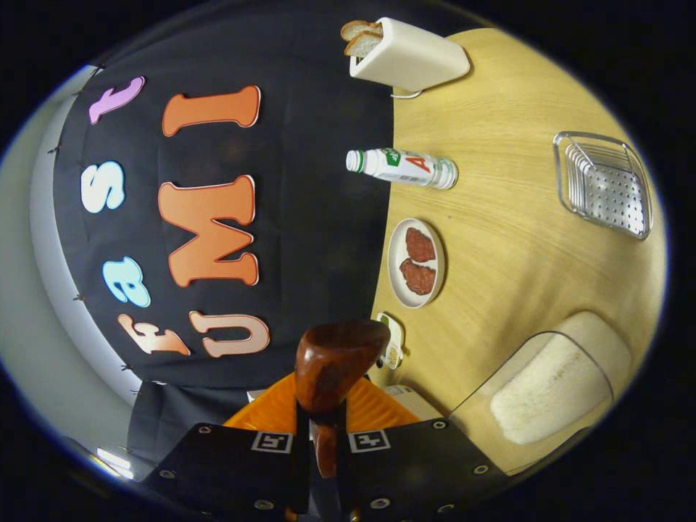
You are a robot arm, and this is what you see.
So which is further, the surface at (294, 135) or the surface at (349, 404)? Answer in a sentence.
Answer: That would be the surface at (294, 135).
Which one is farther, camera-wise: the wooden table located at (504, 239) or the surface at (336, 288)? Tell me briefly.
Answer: Looks like the surface at (336, 288).
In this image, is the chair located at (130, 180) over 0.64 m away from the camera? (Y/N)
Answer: I don't see the chair anywhere in the frame.
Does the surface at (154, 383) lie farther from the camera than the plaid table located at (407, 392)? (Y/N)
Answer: No plaid table in view, so I can't say.
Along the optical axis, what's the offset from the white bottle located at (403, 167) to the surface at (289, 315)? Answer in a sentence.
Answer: It's 0.502 m deeper.
